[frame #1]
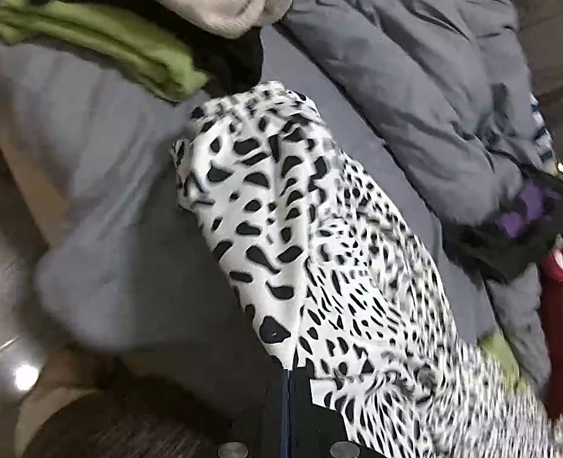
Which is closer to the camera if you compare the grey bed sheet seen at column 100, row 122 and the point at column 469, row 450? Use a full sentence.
Between the grey bed sheet seen at column 100, row 122 and the point at column 469, row 450, the one that comes first in depth is the grey bed sheet seen at column 100, row 122.
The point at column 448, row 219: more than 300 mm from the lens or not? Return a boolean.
true
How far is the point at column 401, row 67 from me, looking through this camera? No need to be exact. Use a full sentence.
Along the camera's viewing axis, the point at column 401, row 67 is 463 mm out.
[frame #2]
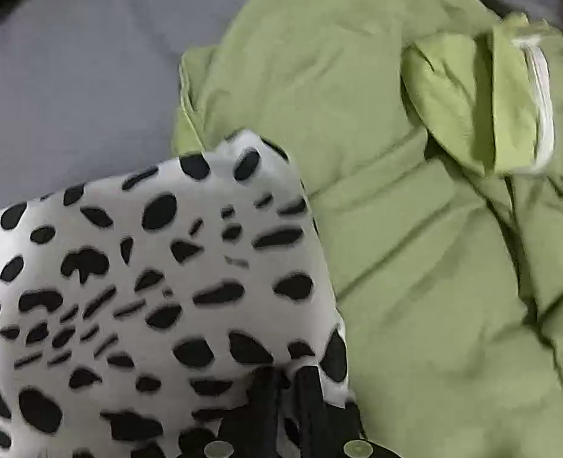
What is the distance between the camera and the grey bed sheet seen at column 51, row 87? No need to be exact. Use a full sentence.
The camera's distance to the grey bed sheet seen at column 51, row 87 comes out to 135 mm.
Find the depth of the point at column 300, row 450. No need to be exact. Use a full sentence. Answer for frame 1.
The point at column 300, row 450 appears at a camera distance of 75 mm.
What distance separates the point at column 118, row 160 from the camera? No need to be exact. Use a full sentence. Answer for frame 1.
The range from the camera to the point at column 118, row 160 is 240 mm.
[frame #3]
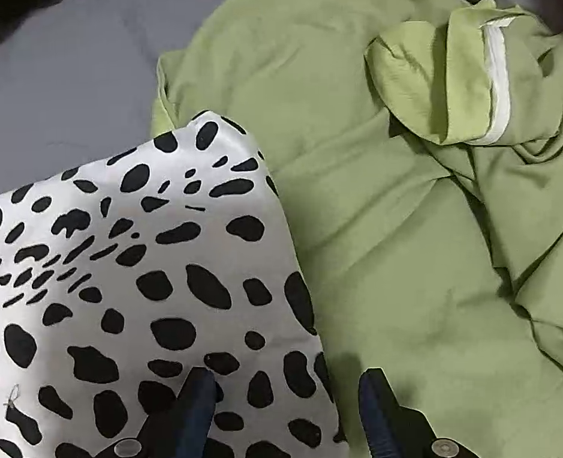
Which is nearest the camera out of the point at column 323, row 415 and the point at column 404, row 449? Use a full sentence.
Between the point at column 323, row 415 and the point at column 404, row 449, the one that comes first in depth is the point at column 404, row 449.
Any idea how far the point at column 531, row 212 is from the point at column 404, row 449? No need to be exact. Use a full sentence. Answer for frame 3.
As the crow flies, the point at column 531, row 212 to the point at column 404, row 449 is 107 mm.
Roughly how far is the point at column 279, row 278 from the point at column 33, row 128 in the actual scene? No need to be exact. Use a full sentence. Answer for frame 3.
The estimated distance from the point at column 33, row 128 to the point at column 279, row 278 is 141 mm.
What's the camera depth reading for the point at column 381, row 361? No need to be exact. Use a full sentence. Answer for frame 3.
The photo places the point at column 381, row 361 at a depth of 125 mm.
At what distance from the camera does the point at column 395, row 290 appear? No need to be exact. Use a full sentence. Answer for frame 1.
From the lens, the point at column 395, row 290 is about 352 mm away.
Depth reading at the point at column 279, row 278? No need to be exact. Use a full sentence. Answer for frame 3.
The estimated depth of the point at column 279, row 278 from the camera is 119 mm.
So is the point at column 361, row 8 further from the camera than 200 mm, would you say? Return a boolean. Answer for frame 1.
true
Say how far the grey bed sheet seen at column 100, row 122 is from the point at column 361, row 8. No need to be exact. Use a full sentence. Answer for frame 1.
The distance of the grey bed sheet seen at column 100, row 122 from the point at column 361, row 8 is about 420 mm.
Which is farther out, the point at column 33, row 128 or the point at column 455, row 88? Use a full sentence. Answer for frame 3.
Of the point at column 33, row 128 and the point at column 455, row 88, the more remote from the camera is the point at column 33, row 128.
